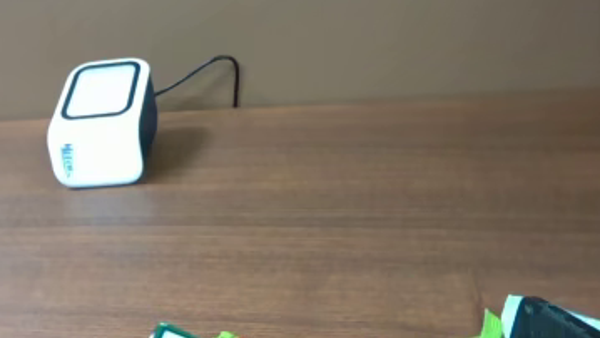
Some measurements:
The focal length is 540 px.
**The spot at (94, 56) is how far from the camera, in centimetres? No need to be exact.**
Maybe 62 cm.

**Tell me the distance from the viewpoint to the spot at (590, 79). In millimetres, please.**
About 604 mm from the camera.

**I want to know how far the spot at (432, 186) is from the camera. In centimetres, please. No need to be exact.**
I'd say 46 cm.

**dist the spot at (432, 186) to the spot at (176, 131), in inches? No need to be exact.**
Roughly 11 in in a straight line.

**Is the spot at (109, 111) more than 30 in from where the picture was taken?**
nope

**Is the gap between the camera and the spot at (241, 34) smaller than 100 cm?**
yep

